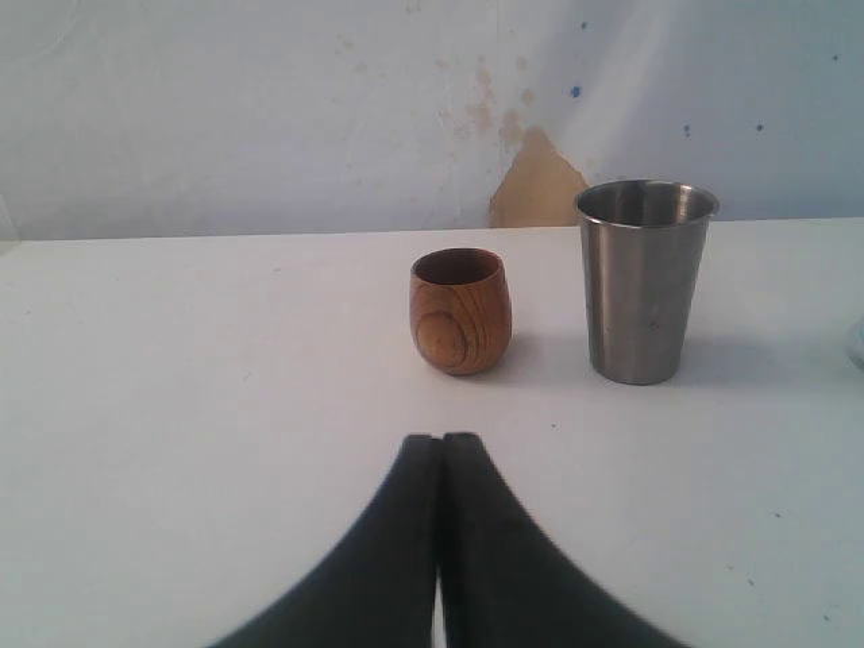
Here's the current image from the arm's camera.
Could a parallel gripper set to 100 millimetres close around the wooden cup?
yes
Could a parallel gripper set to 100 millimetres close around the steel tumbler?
yes
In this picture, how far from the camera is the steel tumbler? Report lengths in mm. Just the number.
398
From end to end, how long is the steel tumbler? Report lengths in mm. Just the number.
136
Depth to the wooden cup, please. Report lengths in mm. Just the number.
430
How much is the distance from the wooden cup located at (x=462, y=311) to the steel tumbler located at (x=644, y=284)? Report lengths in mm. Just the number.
113
